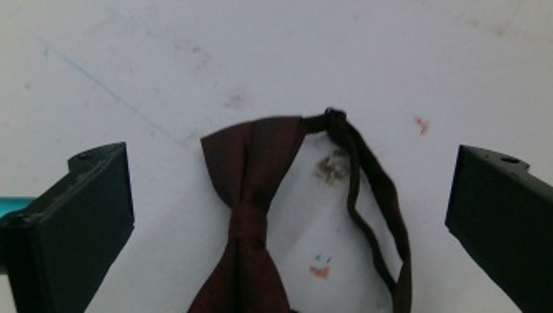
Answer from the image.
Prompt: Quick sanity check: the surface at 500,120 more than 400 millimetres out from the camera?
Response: no

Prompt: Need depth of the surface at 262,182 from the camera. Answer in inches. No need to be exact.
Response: 7 inches

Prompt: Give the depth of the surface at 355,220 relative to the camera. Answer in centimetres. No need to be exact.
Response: 18 centimetres

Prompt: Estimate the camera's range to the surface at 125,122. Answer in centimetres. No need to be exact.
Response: 22 centimetres

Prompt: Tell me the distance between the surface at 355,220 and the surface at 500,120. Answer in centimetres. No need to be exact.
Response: 10 centimetres

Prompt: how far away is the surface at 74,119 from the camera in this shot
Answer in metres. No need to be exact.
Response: 0.23 metres

